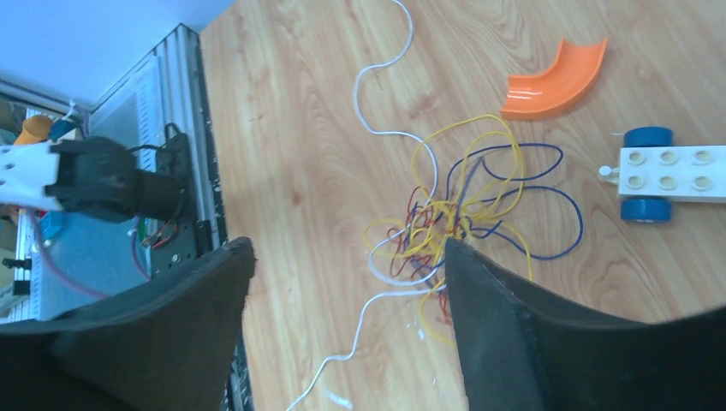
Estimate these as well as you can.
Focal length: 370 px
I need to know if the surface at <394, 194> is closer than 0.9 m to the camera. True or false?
True
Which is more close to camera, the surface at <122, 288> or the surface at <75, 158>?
The surface at <75, 158>
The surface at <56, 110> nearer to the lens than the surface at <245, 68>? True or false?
False
